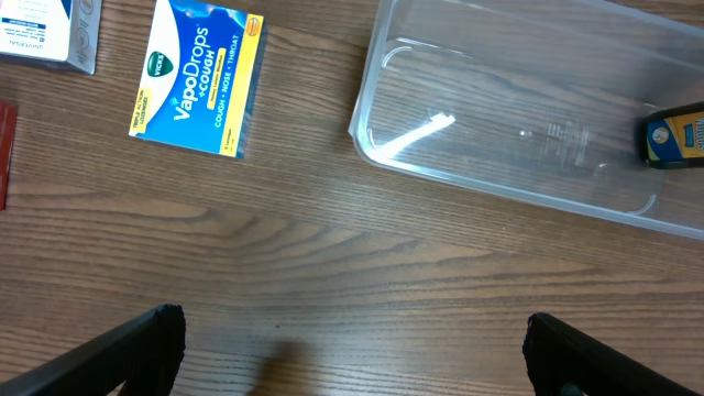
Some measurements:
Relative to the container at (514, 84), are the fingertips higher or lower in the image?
lower
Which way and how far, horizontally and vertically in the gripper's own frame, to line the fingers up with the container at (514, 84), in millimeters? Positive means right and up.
147, 24
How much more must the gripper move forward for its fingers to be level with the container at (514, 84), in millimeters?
266
